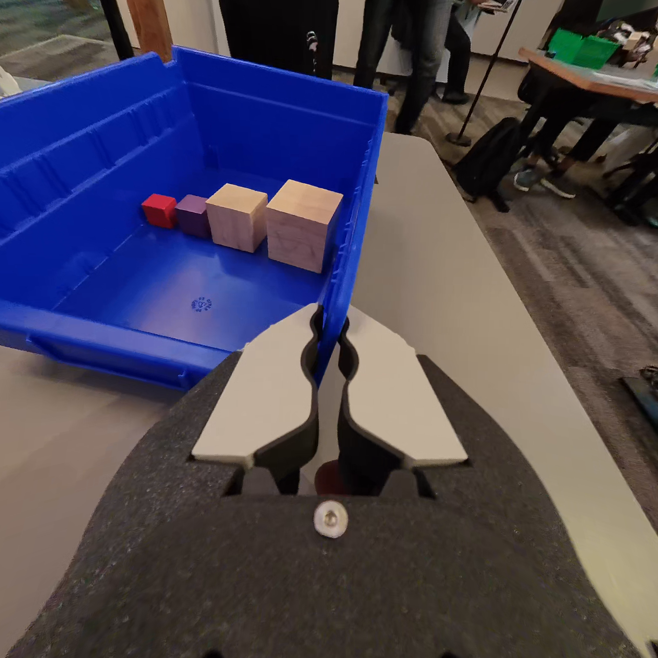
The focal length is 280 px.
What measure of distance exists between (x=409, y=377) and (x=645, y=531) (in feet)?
0.678

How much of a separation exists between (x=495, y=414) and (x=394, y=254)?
0.571 feet

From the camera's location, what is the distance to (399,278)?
0.877ft

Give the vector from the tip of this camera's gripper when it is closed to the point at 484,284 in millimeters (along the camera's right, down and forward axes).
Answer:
(156, -35, 135)

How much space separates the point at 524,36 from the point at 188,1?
428.3cm

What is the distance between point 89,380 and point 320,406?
0.476 ft

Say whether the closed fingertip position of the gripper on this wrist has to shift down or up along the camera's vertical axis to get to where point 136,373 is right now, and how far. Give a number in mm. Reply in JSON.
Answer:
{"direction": "down", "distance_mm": 33}

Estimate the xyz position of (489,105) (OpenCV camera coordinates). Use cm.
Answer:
(204.8, -284.8, 352.1)

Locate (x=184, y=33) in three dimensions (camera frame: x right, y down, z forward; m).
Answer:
(-1.458, -2.980, 2.780)

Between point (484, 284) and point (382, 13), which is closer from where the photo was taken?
point (484, 284)

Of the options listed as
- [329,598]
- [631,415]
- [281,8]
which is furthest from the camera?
[631,415]

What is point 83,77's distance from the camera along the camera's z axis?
7.46 inches

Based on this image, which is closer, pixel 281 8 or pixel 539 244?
pixel 281 8

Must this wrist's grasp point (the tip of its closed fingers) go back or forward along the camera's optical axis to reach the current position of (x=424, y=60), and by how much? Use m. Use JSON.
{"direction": "forward", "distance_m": 1.801}

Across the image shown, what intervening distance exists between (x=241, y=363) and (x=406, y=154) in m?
0.485

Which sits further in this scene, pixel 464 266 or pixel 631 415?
pixel 631 415

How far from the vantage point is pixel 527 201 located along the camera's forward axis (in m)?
2.056

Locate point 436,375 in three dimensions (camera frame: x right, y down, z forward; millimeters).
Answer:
(33, 14, 86)

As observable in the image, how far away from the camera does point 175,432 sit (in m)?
0.067

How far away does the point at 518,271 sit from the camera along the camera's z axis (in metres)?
1.520

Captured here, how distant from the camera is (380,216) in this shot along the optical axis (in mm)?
328

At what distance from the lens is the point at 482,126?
2955 mm

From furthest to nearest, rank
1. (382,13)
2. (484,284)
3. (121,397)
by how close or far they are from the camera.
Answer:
(382,13)
(484,284)
(121,397)

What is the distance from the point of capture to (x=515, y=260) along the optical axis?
1.583 m

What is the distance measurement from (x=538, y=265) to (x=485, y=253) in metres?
1.663

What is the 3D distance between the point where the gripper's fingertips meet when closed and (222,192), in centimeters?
16.5

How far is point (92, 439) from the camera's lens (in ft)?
0.504
